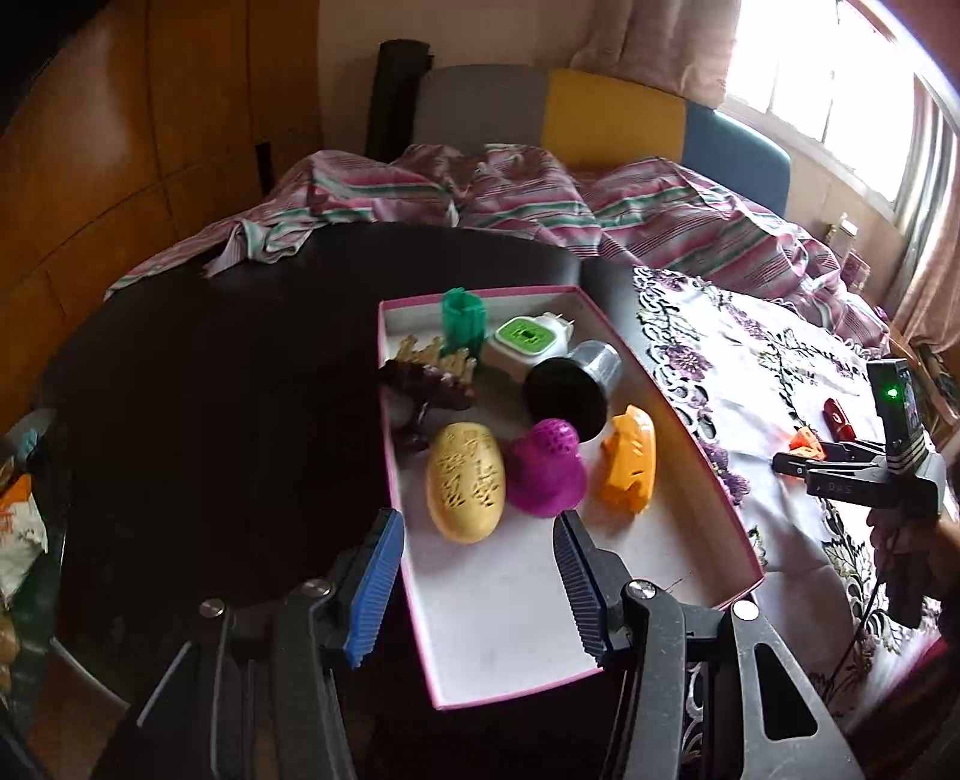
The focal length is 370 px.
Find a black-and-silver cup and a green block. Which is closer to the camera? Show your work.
Black-and-silver cup: at (570, 387), depth ≈ 22.2 cm
Green block: at (462, 315), depth ≈ 24.8 cm
Depths: 22.2 < 24.8
Answer: black-and-silver cup
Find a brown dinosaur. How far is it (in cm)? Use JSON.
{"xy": [429, 390], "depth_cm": 21.2}
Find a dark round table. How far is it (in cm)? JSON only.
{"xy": [210, 390], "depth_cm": 27.2}
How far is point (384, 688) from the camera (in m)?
0.145
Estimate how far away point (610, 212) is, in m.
0.623
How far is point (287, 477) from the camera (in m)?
0.224
